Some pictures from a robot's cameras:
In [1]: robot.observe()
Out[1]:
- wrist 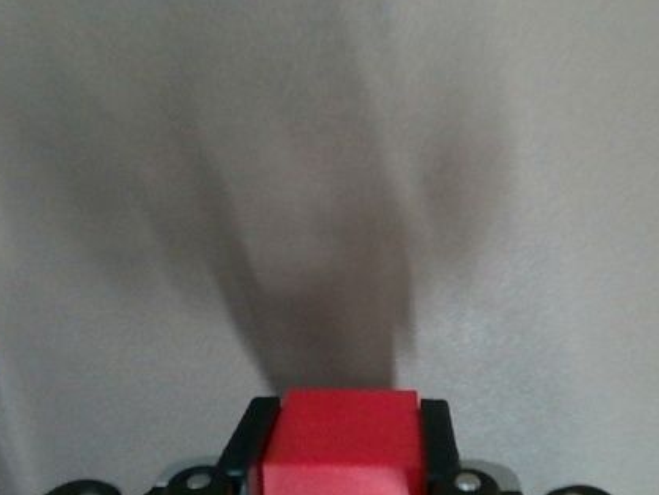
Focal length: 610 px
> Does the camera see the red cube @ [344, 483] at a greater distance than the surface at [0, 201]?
no
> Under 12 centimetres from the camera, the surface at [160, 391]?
no
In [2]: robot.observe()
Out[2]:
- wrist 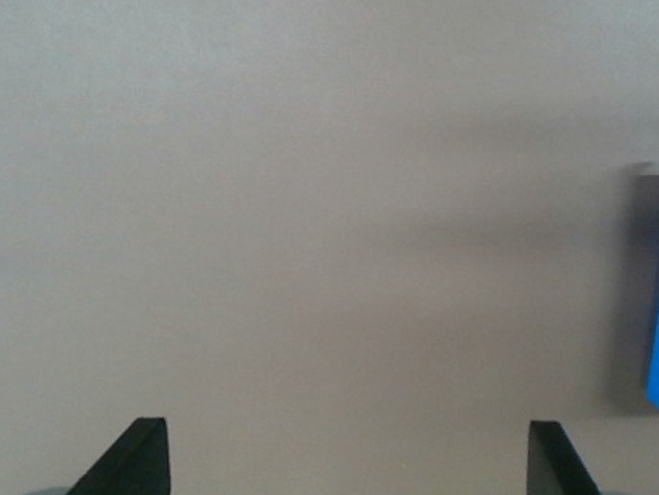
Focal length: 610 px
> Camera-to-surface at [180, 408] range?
about 66.4 centimetres
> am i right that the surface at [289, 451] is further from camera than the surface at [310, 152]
yes
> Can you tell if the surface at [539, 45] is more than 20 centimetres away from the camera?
yes
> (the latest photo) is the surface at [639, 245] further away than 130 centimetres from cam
no
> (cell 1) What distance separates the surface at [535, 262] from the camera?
about 16.9 centimetres
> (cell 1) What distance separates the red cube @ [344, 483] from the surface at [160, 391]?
about 8.4 centimetres
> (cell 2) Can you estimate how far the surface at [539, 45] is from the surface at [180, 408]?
about 51.3 centimetres
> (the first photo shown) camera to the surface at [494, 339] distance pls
about 17.8 centimetres
